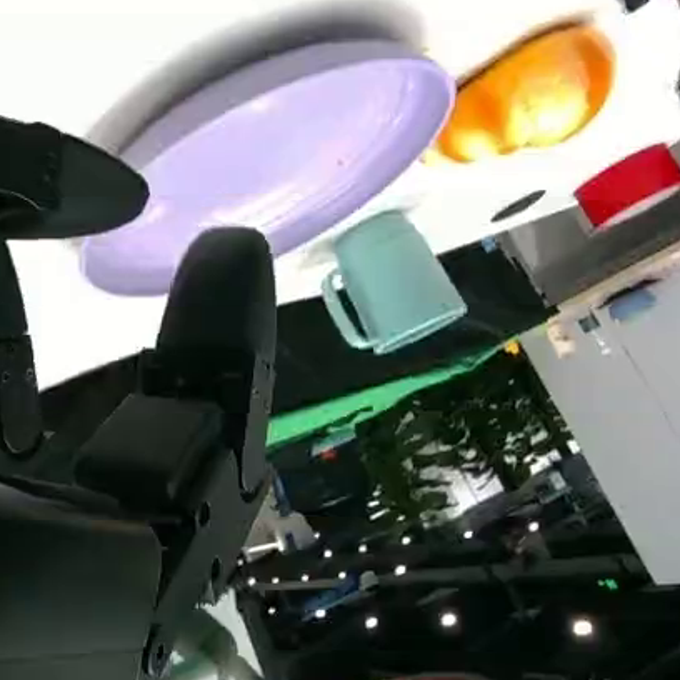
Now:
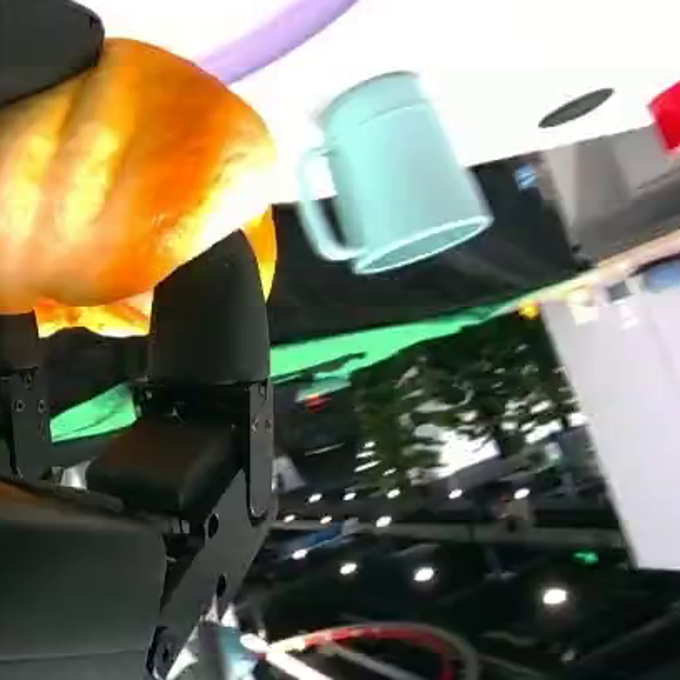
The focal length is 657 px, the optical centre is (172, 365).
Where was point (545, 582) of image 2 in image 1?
[572, 615]
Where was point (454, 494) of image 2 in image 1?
[466, 534]
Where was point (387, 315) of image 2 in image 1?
[389, 374]
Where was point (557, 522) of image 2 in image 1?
[573, 552]
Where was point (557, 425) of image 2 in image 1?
[557, 454]
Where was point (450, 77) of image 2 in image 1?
[424, 206]
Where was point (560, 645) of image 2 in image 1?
[596, 678]
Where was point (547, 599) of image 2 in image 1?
[576, 631]
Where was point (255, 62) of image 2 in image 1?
[305, 233]
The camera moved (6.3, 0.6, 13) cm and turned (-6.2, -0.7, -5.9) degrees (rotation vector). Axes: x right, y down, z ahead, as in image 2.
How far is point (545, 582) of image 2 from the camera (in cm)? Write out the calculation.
Same point in image 1: (572, 615)
Lens distortion: small
Without the rotation = (572, 615) rotated by (6.2, 0.7, 5.9) degrees = (544, 576)
Parallax in y = 576 - 582 = -6 px, too small to triangulate
Estimated depth ~ 389.9 cm
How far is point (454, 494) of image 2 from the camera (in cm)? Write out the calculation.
Same point in image 1: (466, 534)
Lens distortion: small
Without the rotation = (466, 534) rotated by (6.2, 0.7, 5.9) degrees = (453, 490)
Parallax in y = 490 - 494 = -4 px, too small to triangulate
Estimated depth ~ 427.9 cm
